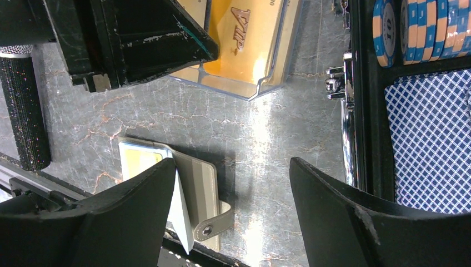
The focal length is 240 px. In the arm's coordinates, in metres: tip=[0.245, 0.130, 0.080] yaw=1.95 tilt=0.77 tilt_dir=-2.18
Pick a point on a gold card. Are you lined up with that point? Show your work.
Gold card: at (242, 19)
Where the gripper would land if lowered straight down: (272, 134)
Gap right in the image: about -0.018 m
Gap up in the image: about 0.091 m
Image right, in the arm's axes = (cos(yaw), sin(yaw)) = (cos(1.95), sin(1.95)) = (-0.370, 0.929)
Image up, in the arm's axes = (-sin(yaw), cos(yaw)) = (-0.929, -0.370)
Move = gap right * image right + gap up * image up = -0.018 * (-0.370, 0.929) + 0.091 * (-0.929, -0.370) = (-0.078, -0.050) m
Goal = tip + move = (0.245, 0.130) + (-0.078, -0.050) = (0.167, 0.080) m
Distance to move = sqrt((-0.078)^2 + (-0.050)^2) = 0.093 m
Lined up (within 0.02 m)? 0.093 >= 0.02, so no
